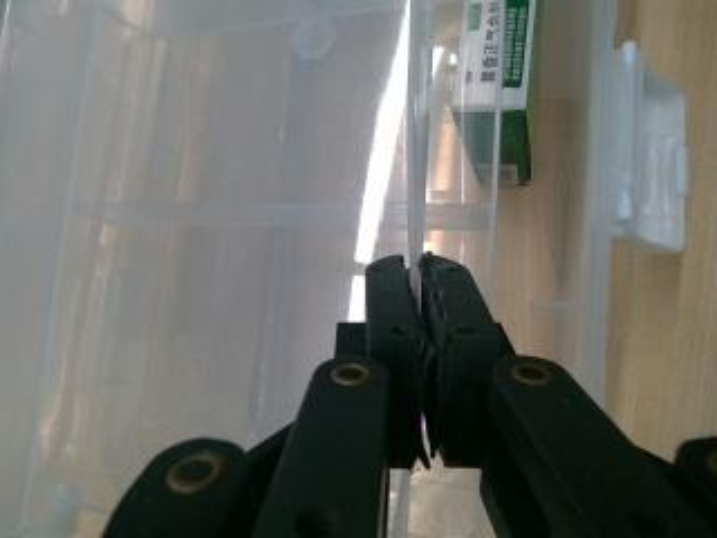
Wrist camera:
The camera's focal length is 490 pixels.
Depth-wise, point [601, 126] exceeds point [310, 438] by eleven centimetres.
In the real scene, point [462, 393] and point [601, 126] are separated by thirteen centimetres, point to point.
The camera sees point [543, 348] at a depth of twenty-five centimetres.
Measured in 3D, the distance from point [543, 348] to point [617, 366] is four centimetres.
